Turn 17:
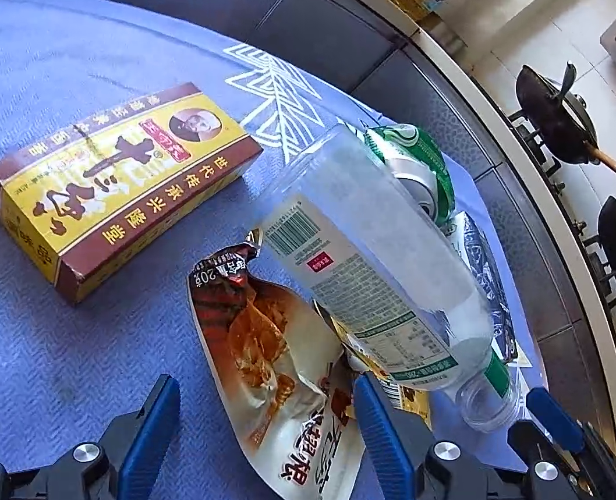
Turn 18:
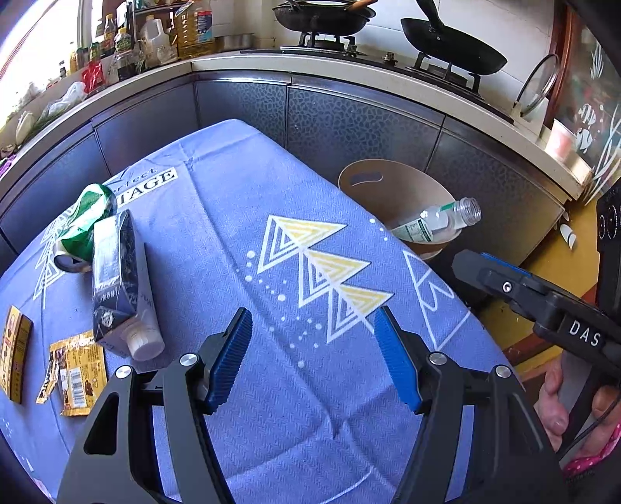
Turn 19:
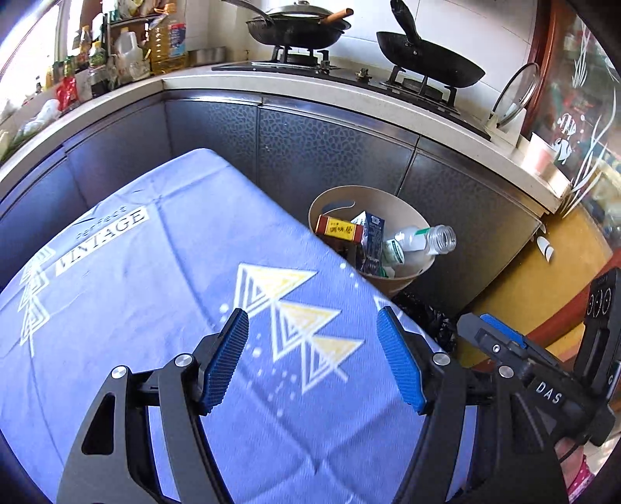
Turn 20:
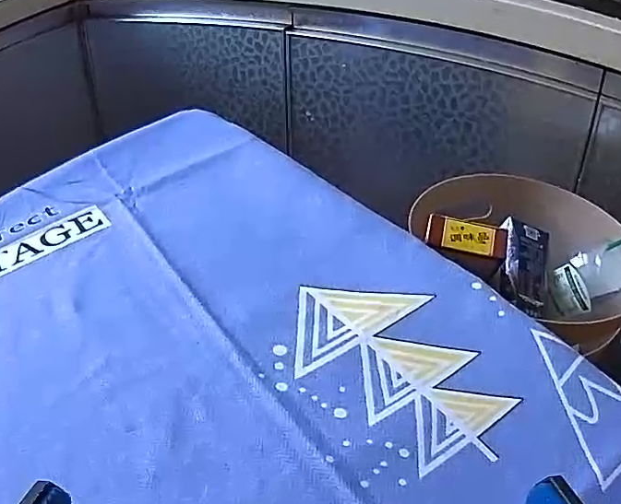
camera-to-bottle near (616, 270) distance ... 41cm
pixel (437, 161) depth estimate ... 68cm
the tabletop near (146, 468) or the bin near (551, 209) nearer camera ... the tabletop
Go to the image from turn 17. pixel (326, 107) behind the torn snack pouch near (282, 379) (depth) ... 20cm
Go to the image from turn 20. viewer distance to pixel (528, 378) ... 29cm
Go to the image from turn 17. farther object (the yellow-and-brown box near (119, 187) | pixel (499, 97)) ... pixel (499, 97)
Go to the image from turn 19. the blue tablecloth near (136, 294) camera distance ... 20cm
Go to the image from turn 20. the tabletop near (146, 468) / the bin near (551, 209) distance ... 45cm
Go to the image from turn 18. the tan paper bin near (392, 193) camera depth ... 46cm
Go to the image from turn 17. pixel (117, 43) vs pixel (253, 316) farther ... pixel (117, 43)
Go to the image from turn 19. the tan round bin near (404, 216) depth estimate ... 43cm
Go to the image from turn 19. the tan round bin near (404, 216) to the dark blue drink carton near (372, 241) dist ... 12cm
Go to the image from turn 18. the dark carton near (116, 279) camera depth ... 13cm
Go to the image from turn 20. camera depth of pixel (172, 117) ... 52cm
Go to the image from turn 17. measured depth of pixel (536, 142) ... 81cm
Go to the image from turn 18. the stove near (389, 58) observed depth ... 41cm
